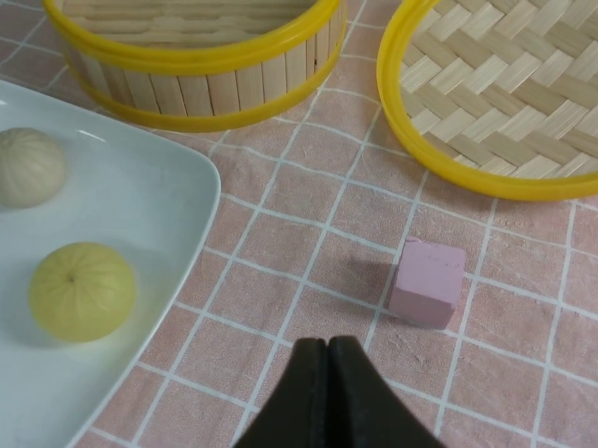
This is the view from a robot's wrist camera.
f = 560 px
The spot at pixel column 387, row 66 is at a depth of 0.423m.
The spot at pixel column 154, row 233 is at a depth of 0.357m.
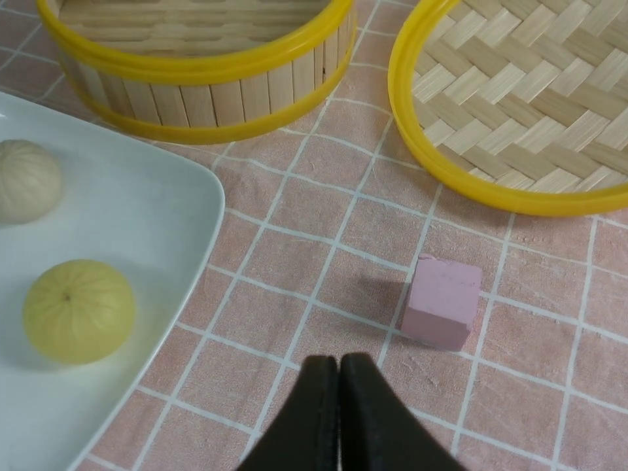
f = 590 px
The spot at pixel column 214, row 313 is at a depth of 0.340m.
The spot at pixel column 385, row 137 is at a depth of 0.411m.
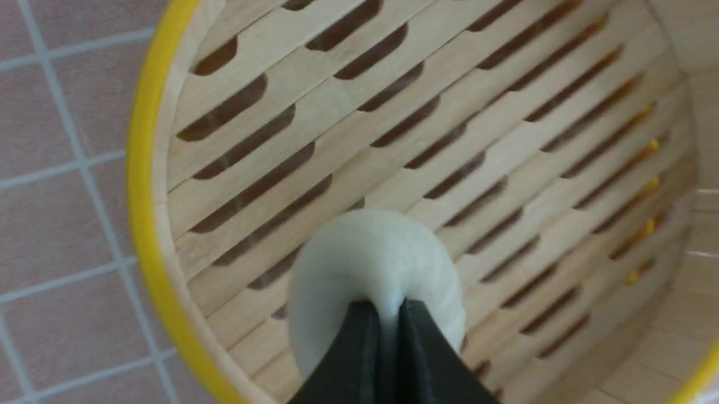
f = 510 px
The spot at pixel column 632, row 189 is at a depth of 0.212m.
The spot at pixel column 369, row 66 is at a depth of 0.180m.
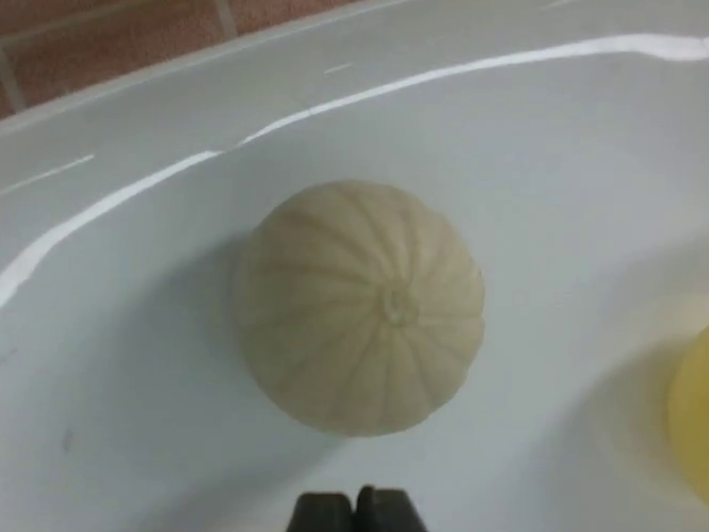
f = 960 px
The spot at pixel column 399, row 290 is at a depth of 0.179m.
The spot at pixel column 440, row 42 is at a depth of 0.217m.
